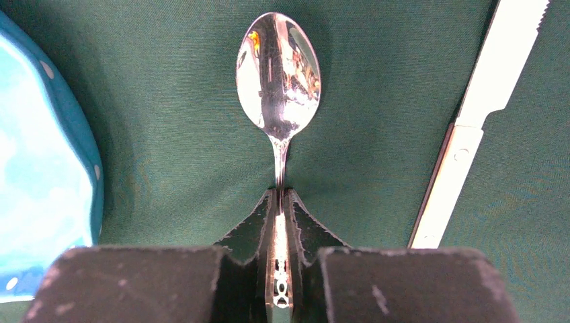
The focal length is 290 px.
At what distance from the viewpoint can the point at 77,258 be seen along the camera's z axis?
0.034m

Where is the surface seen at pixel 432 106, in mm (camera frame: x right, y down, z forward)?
(65, -24, 125)

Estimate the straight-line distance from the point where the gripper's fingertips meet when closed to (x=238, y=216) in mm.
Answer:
28

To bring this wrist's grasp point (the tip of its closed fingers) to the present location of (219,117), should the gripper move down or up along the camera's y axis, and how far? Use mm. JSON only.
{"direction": "up", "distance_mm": 38}

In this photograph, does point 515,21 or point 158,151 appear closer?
point 515,21

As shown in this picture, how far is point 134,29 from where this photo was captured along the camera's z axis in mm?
125

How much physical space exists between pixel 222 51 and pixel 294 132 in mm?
47

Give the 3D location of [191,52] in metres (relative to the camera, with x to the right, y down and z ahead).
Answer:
(-0.040, -0.048, 0.126)

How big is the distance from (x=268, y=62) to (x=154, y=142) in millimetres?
75

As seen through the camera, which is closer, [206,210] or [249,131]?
[249,131]

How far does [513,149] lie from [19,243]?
272mm

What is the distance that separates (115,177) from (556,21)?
0.684 ft

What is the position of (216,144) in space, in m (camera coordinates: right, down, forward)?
(-0.033, -0.009, 0.143)

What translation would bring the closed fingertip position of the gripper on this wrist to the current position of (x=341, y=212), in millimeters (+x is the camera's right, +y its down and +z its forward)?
(32, 10, 3)

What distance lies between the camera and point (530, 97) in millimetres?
120

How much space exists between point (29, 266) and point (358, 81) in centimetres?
22.1

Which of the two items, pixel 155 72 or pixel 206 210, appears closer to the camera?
pixel 155 72

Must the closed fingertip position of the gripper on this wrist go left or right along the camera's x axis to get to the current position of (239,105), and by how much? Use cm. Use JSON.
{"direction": "left", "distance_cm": 1.9}

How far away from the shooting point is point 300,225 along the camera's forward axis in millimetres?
95

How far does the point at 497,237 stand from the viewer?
0.149 m

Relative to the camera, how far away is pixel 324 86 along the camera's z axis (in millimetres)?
127

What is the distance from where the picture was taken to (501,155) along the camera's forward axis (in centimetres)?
13.1

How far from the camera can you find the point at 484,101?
122 millimetres

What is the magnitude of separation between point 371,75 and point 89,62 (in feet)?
0.418

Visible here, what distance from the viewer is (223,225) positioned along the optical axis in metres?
0.163
